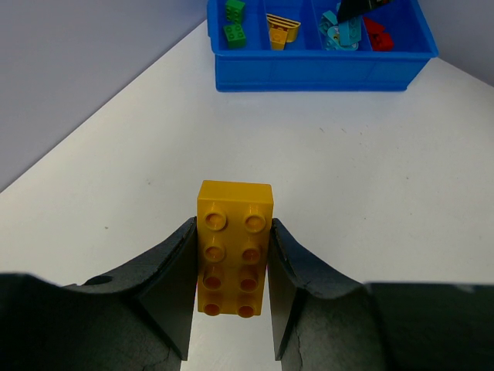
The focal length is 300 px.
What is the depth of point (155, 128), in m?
0.461
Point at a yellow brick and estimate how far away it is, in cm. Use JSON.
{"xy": [234, 247], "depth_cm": 13.0}
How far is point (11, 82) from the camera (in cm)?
34.0
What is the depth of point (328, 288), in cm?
6.7
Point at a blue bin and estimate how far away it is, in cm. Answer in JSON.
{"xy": [316, 68], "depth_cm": 46.5}
